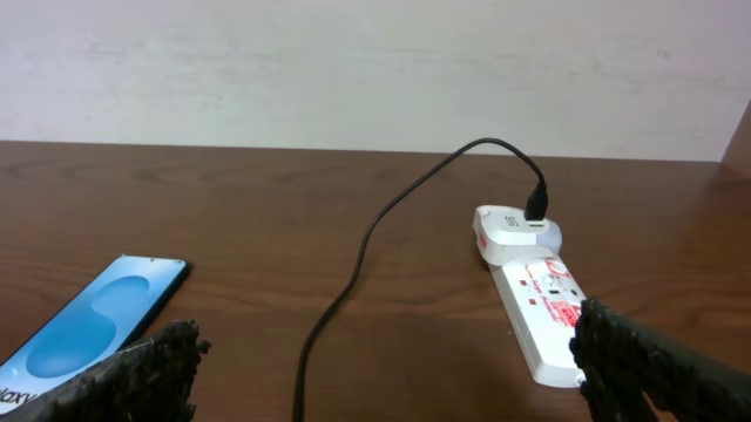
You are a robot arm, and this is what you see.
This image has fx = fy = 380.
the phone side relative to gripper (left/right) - left
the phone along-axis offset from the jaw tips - 16.3 cm
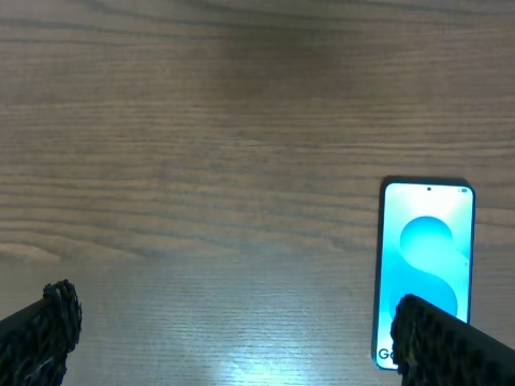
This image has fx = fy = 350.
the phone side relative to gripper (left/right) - right
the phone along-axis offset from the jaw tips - 16.5 cm
